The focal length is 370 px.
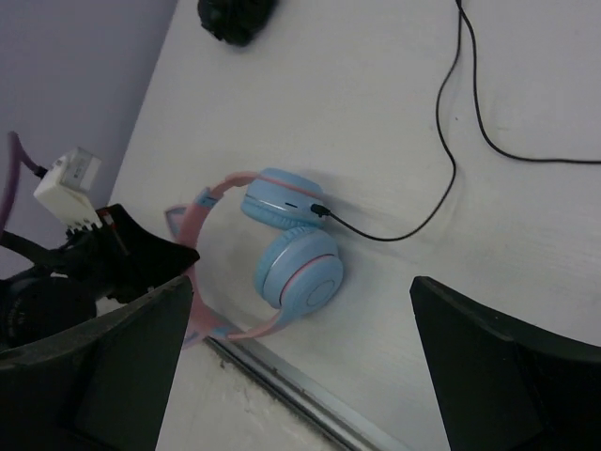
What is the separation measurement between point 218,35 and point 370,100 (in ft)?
0.944

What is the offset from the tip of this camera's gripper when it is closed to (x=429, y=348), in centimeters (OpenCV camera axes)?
(4.6, 1.9, -1.9)

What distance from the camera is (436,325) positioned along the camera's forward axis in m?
0.123

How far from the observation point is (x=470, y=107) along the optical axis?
32.5 cm

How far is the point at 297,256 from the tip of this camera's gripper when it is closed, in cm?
17.2

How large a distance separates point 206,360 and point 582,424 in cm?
45.4

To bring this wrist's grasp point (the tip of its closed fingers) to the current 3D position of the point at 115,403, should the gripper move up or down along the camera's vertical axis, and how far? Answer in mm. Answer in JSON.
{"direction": "down", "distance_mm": 20}

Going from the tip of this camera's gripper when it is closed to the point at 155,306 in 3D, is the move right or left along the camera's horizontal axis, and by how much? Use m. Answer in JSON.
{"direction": "left", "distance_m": 0.045}

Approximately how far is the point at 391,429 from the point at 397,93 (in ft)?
1.032

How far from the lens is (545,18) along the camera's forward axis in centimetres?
30.2

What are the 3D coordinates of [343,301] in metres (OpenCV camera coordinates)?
(0.037, 0.072, 0.363)

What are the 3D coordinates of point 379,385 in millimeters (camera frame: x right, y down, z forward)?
(65, 138, 322)

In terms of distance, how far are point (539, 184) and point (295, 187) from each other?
0.658 feet

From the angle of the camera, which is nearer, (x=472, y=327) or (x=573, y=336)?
(x=472, y=327)

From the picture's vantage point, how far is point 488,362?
0.089 m

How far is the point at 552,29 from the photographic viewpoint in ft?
0.973

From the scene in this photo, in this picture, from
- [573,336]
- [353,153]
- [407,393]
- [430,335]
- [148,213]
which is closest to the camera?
[430,335]

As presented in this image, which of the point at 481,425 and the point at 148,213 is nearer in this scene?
the point at 481,425

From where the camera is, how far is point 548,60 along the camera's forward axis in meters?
0.293

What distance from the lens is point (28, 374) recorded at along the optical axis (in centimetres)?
6.2

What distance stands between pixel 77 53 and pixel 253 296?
23.77 inches

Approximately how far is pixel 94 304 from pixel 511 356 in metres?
0.278

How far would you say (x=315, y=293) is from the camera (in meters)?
0.332

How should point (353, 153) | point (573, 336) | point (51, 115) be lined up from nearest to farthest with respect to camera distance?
point (573, 336) < point (353, 153) < point (51, 115)

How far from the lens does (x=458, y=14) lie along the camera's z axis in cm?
35.2

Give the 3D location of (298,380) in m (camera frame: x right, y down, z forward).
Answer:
(-0.007, 0.155, 0.375)
